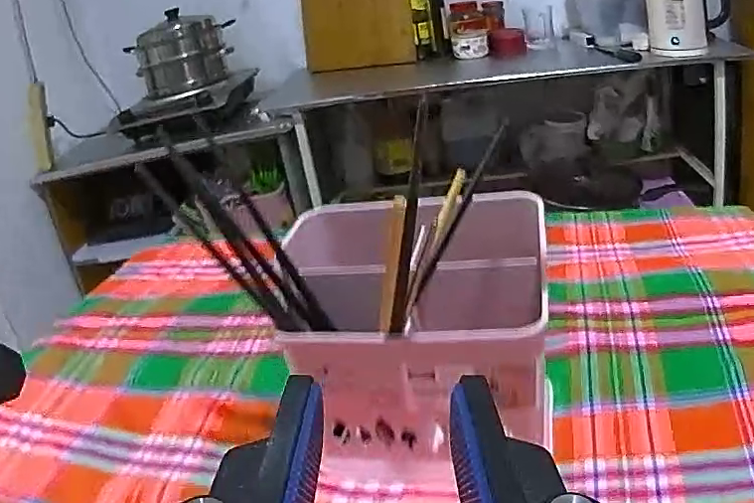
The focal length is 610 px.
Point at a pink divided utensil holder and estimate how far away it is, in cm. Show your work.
Pixel: (482, 312)
Edge pixels: (279, 345), (544, 336)
Apparent size = sqrt((544 - 279)^2 + (345 - 336)^2) = 265 px
Physical size ≈ 14.0 cm
Distance = focal length * physical size / apparent size = 610 * 14.0 / 265 = 32.2 cm
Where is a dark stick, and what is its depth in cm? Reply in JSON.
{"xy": [294, 276], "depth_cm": 34.8}
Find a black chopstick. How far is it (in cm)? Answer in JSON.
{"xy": [432, 258], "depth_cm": 31.1}
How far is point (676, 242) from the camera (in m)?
0.555
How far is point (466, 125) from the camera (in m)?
1.685
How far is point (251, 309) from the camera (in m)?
0.556
